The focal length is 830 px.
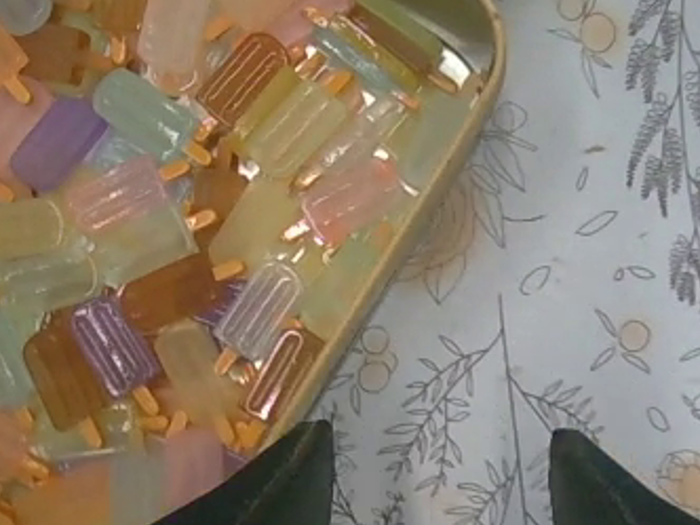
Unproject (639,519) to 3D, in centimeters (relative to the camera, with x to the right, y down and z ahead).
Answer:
(3.4, 3.0, 9.3)

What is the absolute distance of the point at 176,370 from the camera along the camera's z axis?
0.227m

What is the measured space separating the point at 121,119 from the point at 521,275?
0.387ft

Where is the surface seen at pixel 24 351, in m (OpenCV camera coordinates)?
(-0.086, 0.024, 0.231)

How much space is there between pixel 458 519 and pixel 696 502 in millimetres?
71

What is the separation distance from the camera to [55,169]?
0.767 feet

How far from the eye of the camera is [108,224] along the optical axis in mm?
232

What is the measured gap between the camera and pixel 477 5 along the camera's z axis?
0.191 meters

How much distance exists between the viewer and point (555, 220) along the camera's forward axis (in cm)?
23.8

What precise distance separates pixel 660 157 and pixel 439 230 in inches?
2.70

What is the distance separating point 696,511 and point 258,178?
15.8 centimetres

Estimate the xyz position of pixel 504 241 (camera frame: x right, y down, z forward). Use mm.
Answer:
(45, -6, 238)

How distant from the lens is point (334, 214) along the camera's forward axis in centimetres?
22.8

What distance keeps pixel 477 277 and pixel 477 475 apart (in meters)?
0.058

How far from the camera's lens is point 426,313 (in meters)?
0.238

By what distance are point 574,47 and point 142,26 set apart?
12.0 centimetres

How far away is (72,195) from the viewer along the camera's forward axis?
23.3cm

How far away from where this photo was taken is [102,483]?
0.224m
